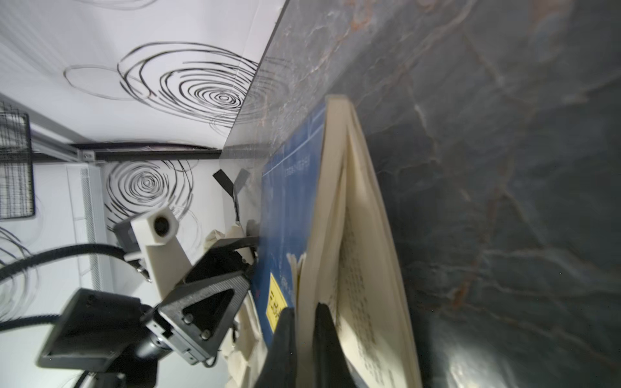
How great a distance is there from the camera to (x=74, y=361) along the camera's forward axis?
22.1 centimetres

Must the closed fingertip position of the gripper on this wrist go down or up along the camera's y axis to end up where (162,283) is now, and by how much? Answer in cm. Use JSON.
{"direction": "down", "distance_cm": 3.4}

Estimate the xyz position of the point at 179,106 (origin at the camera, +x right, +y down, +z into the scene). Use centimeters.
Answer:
(-27.7, -18.1, 48.3)

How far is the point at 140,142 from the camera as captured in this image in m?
0.739

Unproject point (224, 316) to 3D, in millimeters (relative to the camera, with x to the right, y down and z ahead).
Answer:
(-73, 105, 199)

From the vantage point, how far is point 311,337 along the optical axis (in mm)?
80

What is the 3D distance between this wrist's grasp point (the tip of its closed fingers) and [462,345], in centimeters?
5.8

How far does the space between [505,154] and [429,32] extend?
1.87 inches

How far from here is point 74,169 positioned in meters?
0.677

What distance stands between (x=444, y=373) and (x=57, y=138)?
89.6cm

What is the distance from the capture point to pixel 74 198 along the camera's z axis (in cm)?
67.7

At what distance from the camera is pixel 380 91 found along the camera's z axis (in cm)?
9.9

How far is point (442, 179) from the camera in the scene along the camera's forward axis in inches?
3.03

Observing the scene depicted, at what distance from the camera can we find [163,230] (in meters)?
0.226

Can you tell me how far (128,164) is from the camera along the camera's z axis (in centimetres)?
74.4

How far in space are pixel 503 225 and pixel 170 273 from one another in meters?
0.270

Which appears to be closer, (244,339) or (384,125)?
(384,125)

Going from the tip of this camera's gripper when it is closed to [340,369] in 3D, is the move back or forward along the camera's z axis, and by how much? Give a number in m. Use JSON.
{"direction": "back", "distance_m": 0.034}

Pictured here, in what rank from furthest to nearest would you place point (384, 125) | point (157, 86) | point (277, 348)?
point (157, 86) → point (384, 125) → point (277, 348)

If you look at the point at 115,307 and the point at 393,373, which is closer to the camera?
the point at 393,373

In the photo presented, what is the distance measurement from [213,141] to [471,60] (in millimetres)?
797

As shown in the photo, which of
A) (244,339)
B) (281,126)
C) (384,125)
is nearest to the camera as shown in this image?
(384,125)

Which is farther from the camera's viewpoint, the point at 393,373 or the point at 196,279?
the point at 196,279

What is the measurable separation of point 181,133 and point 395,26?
28.67 inches

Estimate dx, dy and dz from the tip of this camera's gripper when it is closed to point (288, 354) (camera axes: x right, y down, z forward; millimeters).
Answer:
(-6, -4, -28)

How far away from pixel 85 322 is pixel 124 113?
46.1 cm

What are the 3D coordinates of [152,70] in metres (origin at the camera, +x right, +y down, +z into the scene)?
(-0.246, -0.185, 0.352)
